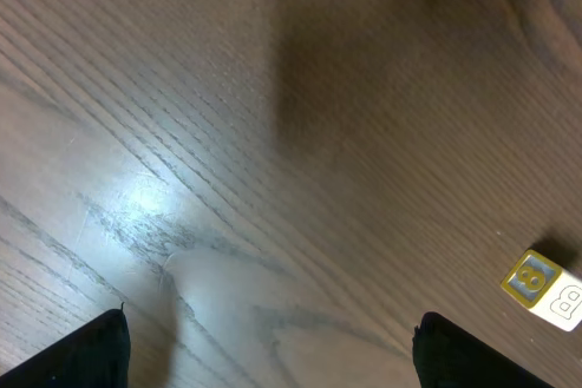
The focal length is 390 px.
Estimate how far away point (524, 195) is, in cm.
22.5
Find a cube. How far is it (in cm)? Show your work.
Pixel: (555, 295)
Opposite edges: (536, 314), (563, 270)
Span in the image = √((563 - 536)² + (314 - 270)²) = 52 px
True span ≈ 2.8 cm
Distance from the camera = focal length · true span / span in the image = 390 · 2.8 / 52 = 21.0 cm
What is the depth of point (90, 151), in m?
0.208
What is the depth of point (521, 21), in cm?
19.9
